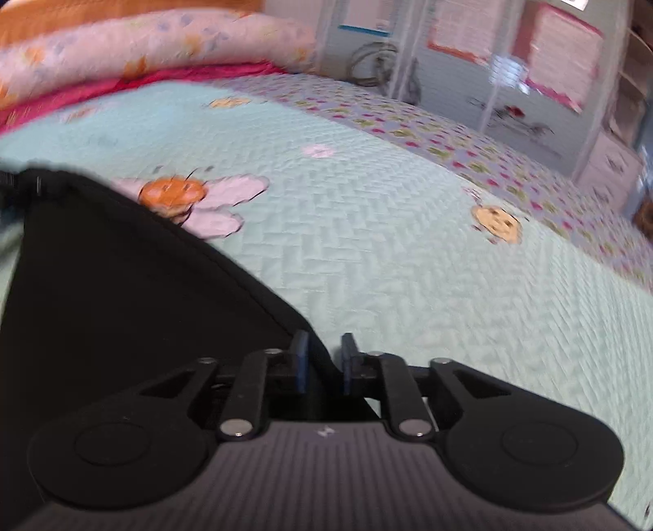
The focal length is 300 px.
> Could you check if the point at <429, 68> is closer to the camera than 1 m? Answer in JSON.
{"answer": false}
> From where this photo was taken, how far away is the point at <454, 102>? Answer in m. A rough figure will do. Answer in JSON.
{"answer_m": 1.6}
> Next: the point at <457, 73> or the point at <543, 246>, which is closer to the camera? Answer in JSON.
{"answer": "point at <543, 246>"}
> How far back from the lens is the point at <351, 285>? Answer in m. A rough figure will do. Answer in JSON.
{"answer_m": 0.2}
> How much distance separates the camera from the point at <448, 54>? Answer in m. A rough figure will do. Answer in JSON.
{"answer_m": 1.5}
